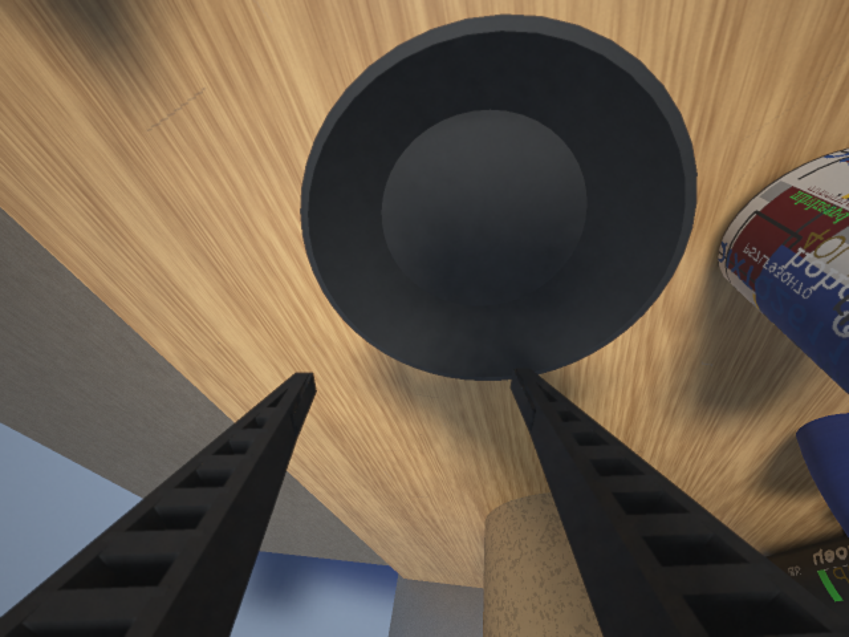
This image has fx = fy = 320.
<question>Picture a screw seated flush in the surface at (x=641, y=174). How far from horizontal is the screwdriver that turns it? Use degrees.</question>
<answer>31 deg</answer>
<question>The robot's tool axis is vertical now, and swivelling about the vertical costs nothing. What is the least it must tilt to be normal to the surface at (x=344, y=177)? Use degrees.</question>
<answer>59 deg</answer>
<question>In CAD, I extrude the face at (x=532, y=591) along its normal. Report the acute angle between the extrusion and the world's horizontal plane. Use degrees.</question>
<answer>1 deg</answer>
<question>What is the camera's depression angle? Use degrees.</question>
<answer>49 deg</answer>
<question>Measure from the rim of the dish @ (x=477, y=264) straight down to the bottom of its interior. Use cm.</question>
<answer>2.9 cm</answer>
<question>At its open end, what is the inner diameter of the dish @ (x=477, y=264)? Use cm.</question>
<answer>11.6 cm</answer>
